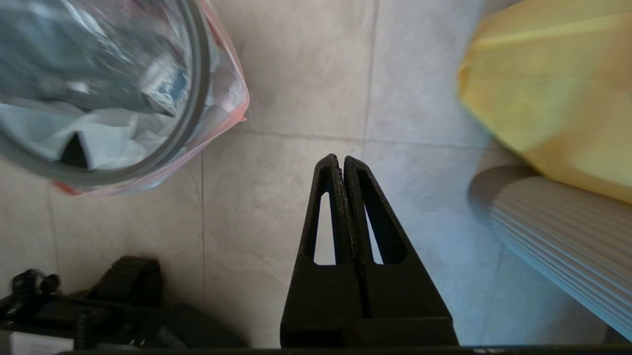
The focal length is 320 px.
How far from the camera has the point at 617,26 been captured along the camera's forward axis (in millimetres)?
319

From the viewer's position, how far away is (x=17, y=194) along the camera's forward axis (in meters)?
0.618

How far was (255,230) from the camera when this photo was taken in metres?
0.632

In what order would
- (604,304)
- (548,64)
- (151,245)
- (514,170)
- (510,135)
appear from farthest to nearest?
(151,245)
(514,170)
(510,135)
(548,64)
(604,304)

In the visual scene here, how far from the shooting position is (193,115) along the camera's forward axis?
325 millimetres

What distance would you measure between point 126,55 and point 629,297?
0.609 m

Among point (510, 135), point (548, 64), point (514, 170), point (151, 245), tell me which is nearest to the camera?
point (548, 64)

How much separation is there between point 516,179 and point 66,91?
64.6cm

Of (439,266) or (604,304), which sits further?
(439,266)

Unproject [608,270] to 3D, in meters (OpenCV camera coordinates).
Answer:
(0.300, 0.096, 0.320)

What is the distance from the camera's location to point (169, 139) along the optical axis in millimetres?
334

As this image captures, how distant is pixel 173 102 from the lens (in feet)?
1.369

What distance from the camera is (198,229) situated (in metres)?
0.633

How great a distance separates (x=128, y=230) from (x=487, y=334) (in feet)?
2.604

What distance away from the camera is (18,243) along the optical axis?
0.643 meters

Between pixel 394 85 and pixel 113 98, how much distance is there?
1.423 ft

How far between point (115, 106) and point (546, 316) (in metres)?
0.895

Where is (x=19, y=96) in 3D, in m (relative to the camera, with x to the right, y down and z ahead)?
(-0.332, -0.090, 0.350)

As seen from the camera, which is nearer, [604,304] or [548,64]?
[604,304]

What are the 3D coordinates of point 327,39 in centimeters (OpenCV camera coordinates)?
(1.8, -23.8, 54.2)

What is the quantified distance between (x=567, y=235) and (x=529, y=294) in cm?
36.9

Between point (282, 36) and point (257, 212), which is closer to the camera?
point (282, 36)

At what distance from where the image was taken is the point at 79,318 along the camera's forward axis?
0.410 meters
